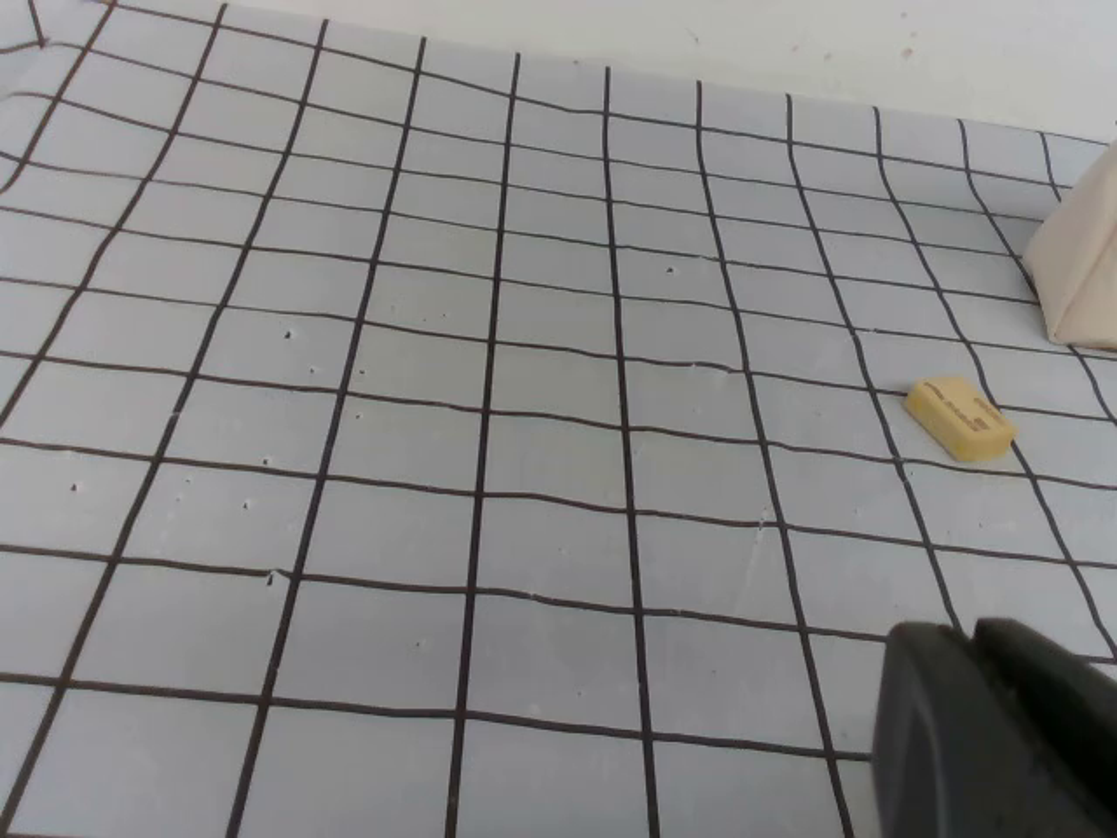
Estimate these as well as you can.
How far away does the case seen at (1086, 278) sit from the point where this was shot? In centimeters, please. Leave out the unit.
45.5

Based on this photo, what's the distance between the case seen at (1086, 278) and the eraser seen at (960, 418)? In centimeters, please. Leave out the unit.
10.1

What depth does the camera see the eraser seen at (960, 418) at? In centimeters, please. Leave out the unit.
41.2

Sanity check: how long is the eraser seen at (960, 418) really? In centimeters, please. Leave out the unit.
4.2

